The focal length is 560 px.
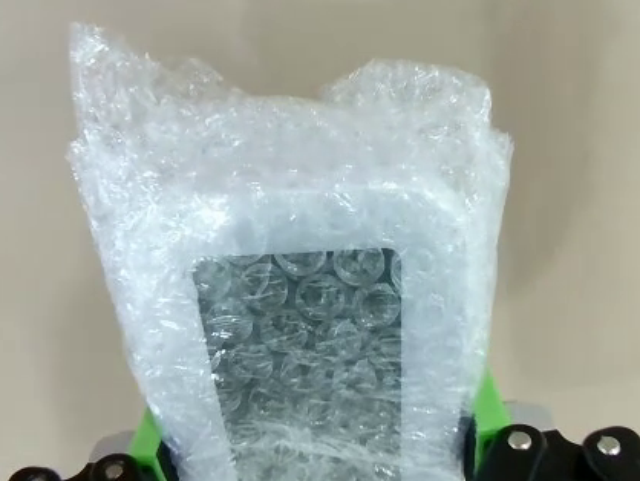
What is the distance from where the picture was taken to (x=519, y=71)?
0.774 feet

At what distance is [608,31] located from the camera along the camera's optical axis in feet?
0.733

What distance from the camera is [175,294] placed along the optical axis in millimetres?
103

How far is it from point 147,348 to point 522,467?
7.6 centimetres

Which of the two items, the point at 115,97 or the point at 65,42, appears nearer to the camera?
the point at 115,97

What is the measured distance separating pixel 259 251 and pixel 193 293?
0.016 metres

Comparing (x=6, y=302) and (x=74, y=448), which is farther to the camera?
(x=74, y=448)

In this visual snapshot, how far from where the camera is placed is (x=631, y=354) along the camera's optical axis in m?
0.300

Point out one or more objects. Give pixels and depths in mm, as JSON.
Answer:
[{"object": "wrapped clock", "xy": [302, 359], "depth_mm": 109}]

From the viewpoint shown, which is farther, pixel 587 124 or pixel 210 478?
pixel 587 124

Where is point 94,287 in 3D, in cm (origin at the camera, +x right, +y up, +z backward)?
(-12.9, -2.8, -30.0)

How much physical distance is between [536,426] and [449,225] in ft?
0.159

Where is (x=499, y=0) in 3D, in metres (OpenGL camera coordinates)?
(0.080, 0.106, -0.223)

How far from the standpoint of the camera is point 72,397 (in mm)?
341

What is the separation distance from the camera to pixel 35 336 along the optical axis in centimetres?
32.0

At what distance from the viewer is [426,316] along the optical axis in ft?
0.345

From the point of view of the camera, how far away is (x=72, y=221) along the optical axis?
28.3cm

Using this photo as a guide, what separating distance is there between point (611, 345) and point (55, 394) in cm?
35.8
